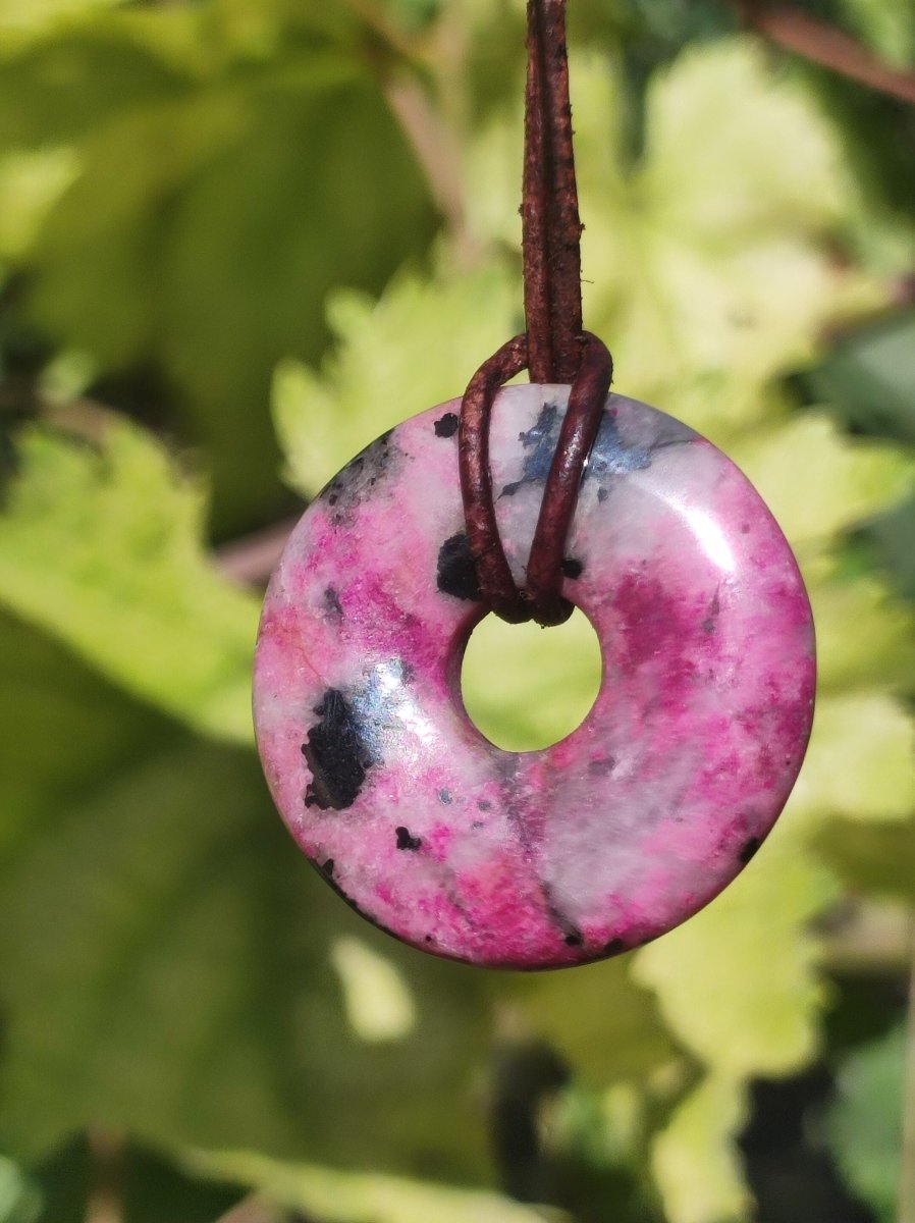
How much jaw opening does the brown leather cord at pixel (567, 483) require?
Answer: 0.2 cm
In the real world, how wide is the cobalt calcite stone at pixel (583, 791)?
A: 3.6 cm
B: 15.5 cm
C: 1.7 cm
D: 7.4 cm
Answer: A
